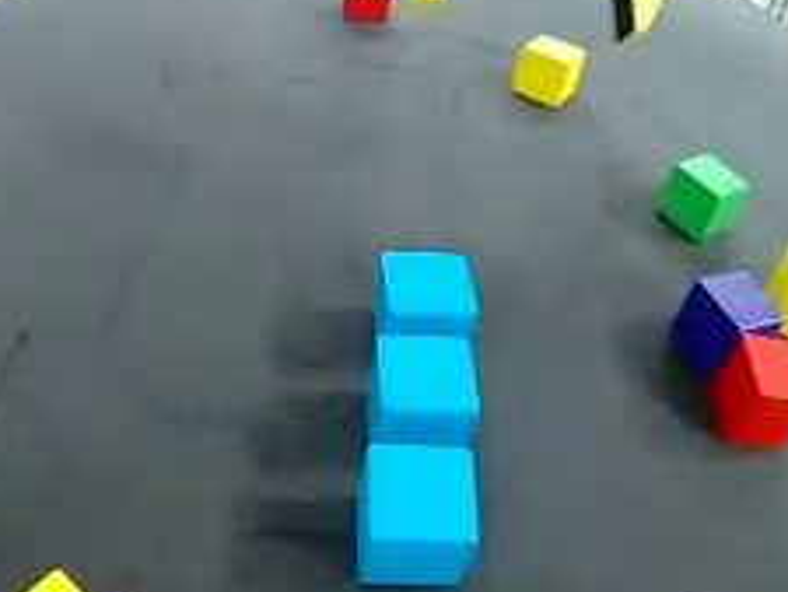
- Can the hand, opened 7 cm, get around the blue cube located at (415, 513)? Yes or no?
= Yes
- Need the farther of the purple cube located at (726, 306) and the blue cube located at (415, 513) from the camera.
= purple cube
